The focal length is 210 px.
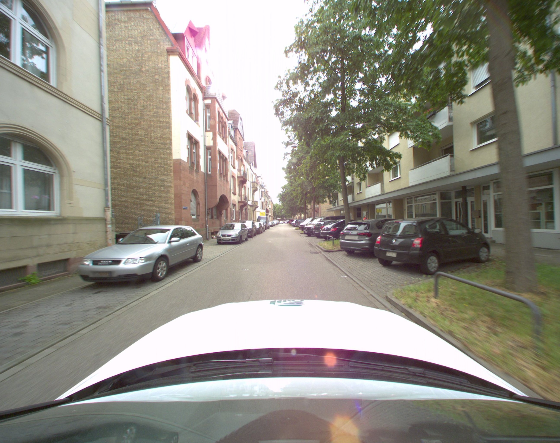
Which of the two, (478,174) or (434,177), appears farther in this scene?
(434,177)

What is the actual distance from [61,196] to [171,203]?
7.09 m

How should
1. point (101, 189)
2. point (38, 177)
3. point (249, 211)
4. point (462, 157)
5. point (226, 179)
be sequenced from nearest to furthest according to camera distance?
point (38, 177)
point (101, 189)
point (462, 157)
point (226, 179)
point (249, 211)

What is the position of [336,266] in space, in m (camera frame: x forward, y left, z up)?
(6.96, -1.73, -1.52)

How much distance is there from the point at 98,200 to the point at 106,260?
3.90 metres

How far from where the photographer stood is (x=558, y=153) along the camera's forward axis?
630cm

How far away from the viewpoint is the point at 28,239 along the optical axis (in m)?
5.27

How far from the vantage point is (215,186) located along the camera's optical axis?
17.4 meters

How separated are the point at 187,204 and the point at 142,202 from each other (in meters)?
2.62

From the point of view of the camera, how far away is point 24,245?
5174 mm

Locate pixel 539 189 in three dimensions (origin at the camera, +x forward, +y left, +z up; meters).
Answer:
(8.30, -10.13, 1.19)

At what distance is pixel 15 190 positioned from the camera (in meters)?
5.39

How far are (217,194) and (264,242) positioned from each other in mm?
6136

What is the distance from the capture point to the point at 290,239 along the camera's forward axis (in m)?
16.6

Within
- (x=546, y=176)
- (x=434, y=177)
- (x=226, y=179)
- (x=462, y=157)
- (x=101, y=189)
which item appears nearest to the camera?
(x=101, y=189)

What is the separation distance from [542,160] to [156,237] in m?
13.0

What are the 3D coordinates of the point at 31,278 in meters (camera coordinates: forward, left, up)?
(5.27, 6.35, -1.44)

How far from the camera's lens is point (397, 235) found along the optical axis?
19.4 ft

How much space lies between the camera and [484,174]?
8642mm

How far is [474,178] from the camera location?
949cm

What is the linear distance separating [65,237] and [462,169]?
17.1 meters

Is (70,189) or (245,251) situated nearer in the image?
(70,189)

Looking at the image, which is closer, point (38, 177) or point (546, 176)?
point (38, 177)
